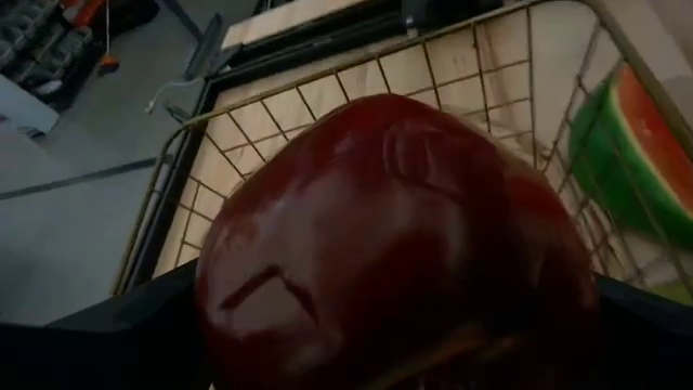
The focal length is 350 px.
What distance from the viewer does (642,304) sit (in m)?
0.066

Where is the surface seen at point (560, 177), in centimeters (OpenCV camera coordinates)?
(15.9, -1.6, 26.2)

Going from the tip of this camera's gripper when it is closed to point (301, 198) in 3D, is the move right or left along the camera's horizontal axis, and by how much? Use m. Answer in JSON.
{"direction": "left", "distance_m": 0.019}

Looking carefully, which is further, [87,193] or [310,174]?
[87,193]

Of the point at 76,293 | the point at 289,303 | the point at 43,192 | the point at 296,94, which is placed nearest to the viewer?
the point at 289,303

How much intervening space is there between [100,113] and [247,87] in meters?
2.981

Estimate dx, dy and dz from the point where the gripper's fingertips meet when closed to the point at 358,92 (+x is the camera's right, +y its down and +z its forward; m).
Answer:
(0.002, -0.144, 0.304)

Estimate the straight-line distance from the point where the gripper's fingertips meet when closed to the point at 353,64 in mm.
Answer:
152

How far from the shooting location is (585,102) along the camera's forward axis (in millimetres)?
266

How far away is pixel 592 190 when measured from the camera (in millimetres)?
244

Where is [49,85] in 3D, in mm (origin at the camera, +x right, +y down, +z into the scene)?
(-2607, -985, 3018)

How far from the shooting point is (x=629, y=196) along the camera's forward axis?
219 mm

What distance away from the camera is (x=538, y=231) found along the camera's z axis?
0.064m

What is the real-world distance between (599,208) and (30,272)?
107.17 inches

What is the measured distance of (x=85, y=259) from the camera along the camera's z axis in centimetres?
188.2

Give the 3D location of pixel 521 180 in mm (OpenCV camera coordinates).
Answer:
(33, -3, 68)

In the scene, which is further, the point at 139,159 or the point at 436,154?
the point at 139,159

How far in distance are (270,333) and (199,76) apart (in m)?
2.744

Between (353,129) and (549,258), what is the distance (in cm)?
4.4

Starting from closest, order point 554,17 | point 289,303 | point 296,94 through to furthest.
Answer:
point 289,303 → point 554,17 → point 296,94

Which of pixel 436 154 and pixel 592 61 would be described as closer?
pixel 436 154

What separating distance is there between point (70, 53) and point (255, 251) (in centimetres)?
415.0

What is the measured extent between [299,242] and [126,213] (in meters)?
2.273

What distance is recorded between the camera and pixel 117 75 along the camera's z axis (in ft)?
10.085

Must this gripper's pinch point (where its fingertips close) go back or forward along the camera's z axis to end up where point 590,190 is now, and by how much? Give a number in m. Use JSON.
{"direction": "forward", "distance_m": 0.136}

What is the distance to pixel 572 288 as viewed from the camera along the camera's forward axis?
0.063 m

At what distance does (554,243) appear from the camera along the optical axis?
64 mm
